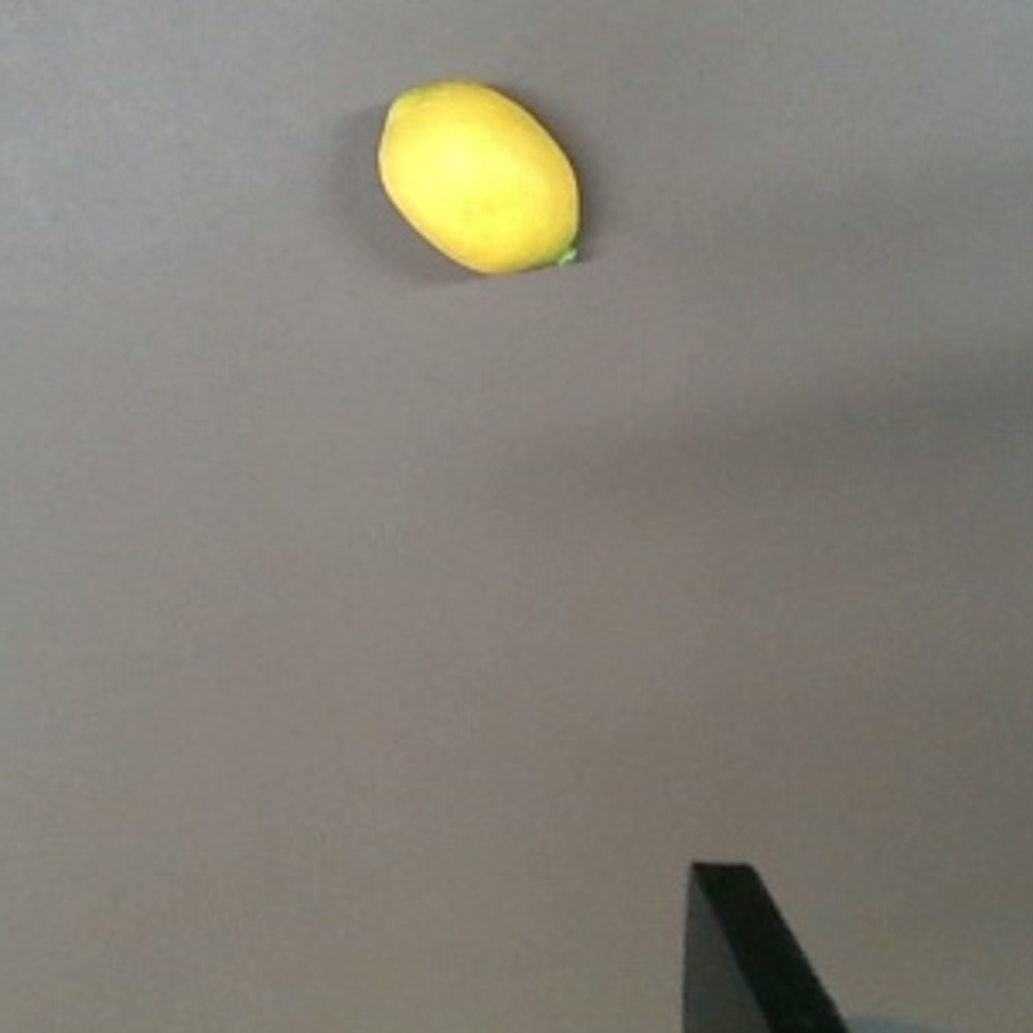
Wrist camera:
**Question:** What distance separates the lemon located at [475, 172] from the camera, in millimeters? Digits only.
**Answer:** 502

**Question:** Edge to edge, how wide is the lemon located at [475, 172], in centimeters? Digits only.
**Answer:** 7.4

